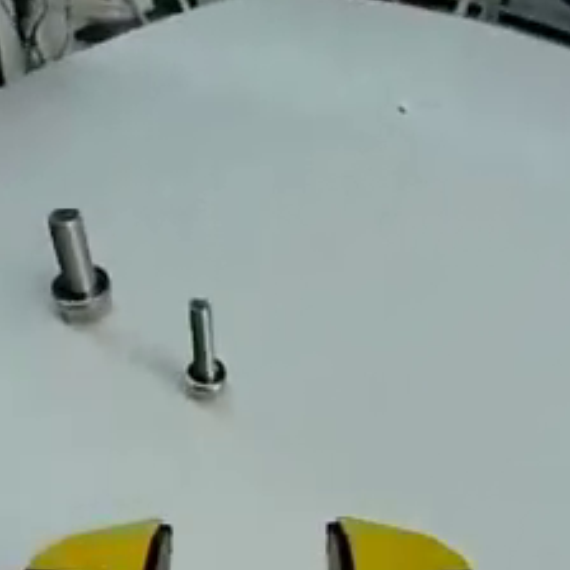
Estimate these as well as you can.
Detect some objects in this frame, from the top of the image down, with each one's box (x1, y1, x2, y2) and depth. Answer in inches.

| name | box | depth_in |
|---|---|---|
| metal bolt | [48, 209, 112, 323] | 12.2 |
| metal bolt | [186, 298, 226, 400] | 10.4 |

